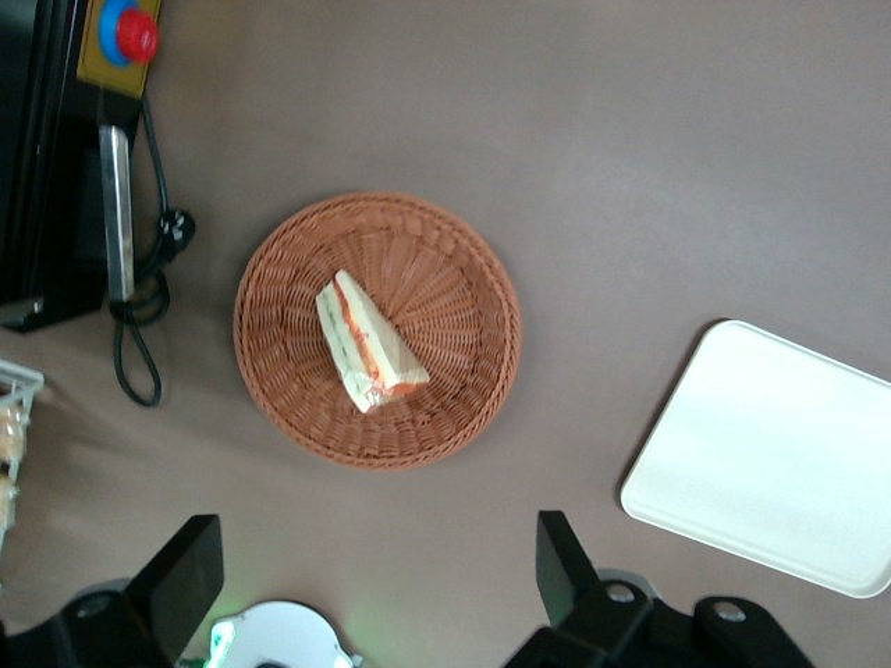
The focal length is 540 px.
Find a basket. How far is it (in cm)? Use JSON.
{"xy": [446, 294], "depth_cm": 57.7}
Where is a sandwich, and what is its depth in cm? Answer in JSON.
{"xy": [365, 341], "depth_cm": 50.7}
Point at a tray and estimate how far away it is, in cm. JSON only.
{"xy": [765, 459], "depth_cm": 64.1}
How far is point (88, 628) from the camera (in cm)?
9.4
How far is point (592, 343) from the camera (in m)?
0.608
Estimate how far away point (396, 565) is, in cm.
68.7
